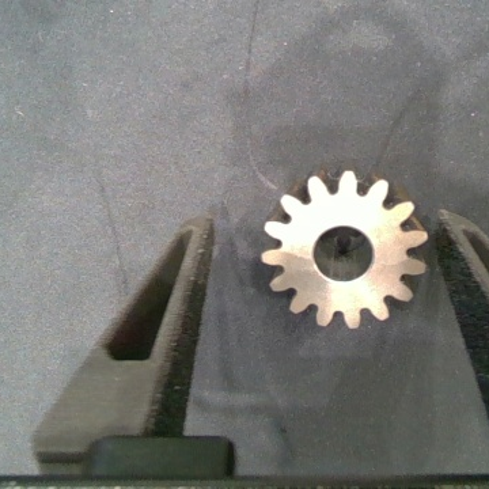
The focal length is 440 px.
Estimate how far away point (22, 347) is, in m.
0.17
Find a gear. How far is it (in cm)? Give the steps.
Position in the image: (345, 216)
Edges: (338, 311), (351, 171)
Apparent size = √((351 - 338)² + (311 - 171)²) = 141 px
Actual size ≈ 3.7 cm
Depth = focal length × actual size / apparent size = 440 × 3.7 / 141 = 11.5 cm
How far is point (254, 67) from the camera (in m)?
0.12
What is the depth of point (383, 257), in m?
0.12
